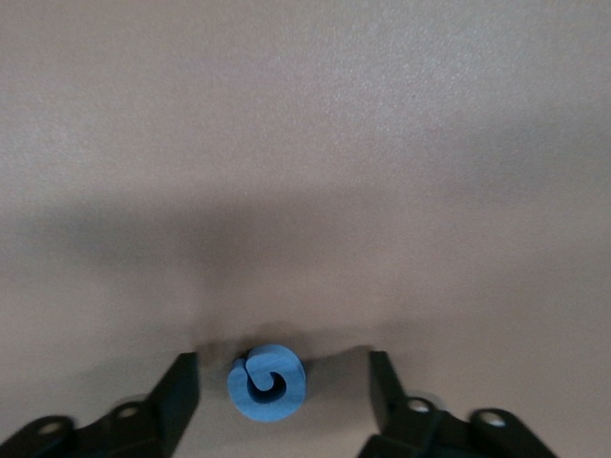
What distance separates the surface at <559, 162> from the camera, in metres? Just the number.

0.144

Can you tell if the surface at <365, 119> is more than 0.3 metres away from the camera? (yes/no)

No.

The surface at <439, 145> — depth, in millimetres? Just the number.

141

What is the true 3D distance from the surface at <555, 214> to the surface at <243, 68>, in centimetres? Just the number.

13.5

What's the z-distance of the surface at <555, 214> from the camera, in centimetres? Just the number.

14.8

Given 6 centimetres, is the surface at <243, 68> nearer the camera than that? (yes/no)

No.

